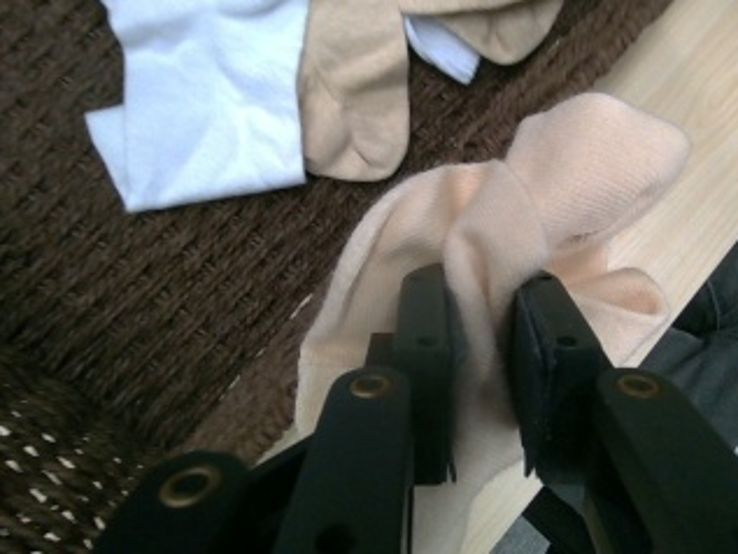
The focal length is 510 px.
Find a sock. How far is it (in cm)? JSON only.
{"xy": [355, 59], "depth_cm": 24.6}
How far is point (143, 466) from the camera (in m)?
0.22
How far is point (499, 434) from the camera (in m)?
0.12
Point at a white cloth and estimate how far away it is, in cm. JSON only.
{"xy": [196, 143], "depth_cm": 23.4}
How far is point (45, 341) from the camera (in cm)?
23.2
